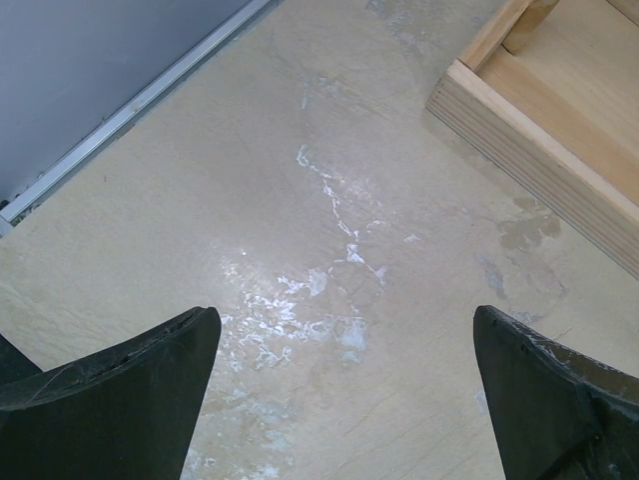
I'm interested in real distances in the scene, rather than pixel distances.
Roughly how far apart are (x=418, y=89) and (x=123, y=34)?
23.4 centimetres

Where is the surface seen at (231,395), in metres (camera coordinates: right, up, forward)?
(-0.060, -0.107, 0.303)

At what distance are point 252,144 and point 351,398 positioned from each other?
20.6 centimetres

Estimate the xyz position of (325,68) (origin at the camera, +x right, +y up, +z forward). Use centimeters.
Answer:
(0.6, 14.4, 36.3)

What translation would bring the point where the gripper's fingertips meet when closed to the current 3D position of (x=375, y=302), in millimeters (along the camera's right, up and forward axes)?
(34, -21, 174)

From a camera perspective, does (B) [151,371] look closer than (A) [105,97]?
Yes

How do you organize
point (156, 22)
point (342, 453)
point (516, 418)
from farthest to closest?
point (156, 22) → point (342, 453) → point (516, 418)

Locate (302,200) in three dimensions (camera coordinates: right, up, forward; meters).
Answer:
(-0.013, 0.030, 0.336)

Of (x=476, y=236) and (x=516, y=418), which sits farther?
(x=476, y=236)

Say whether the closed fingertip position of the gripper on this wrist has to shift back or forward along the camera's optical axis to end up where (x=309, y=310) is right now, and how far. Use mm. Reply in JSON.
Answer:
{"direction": "forward", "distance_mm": 170}

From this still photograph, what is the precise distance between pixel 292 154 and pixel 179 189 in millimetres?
89

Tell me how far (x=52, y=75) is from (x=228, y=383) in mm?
246

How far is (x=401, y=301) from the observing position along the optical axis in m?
0.323

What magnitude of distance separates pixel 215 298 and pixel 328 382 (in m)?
0.101

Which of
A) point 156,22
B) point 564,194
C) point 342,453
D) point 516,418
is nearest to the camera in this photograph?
point 516,418

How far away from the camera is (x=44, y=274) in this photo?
315mm

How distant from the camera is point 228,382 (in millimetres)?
304

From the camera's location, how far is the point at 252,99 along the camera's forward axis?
0.353 meters

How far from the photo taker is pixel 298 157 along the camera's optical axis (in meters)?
0.344

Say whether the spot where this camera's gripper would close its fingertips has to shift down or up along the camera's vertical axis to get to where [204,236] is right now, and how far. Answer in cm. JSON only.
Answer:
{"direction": "up", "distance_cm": 2.9}

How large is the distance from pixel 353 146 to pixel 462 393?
8.25 inches

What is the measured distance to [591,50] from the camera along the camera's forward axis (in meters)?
0.381

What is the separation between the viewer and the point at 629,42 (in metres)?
0.385

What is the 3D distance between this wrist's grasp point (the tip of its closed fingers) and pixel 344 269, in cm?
17.8

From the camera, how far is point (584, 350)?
12.64 inches

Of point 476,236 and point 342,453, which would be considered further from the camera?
point 476,236

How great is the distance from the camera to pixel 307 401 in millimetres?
304
